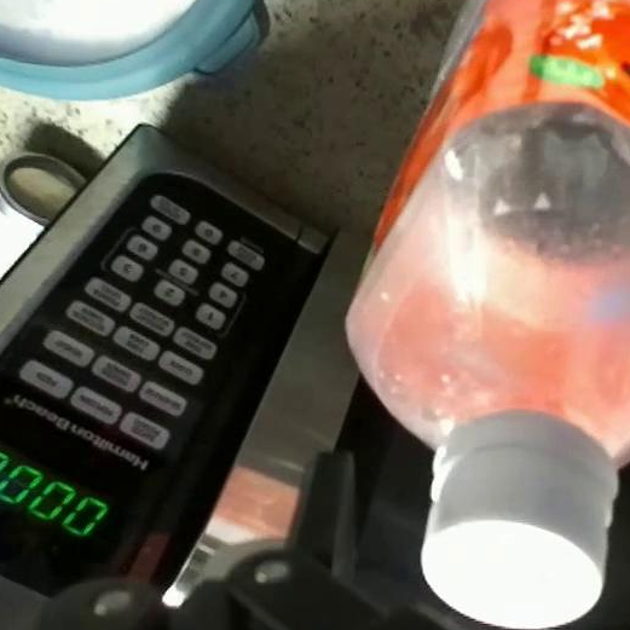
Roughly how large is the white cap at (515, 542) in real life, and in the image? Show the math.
Physical size ≈ 3.8 cm
Endpoints: (504, 627), (534, 412)
Size in pixels = √((534 - 504)² + (627 - 412)²) = 217 px
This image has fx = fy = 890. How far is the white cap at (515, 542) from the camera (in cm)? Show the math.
Depth = focal length · physical size / size in pixels = 890 · 3.8 / 217 = 15.6 cm
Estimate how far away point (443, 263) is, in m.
0.173
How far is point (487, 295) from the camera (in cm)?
16.7
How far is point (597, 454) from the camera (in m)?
0.157
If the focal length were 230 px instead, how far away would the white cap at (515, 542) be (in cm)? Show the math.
Depth = focal length · physical size / size in pixels = 230 · 3.8 / 217 = 4.0 cm
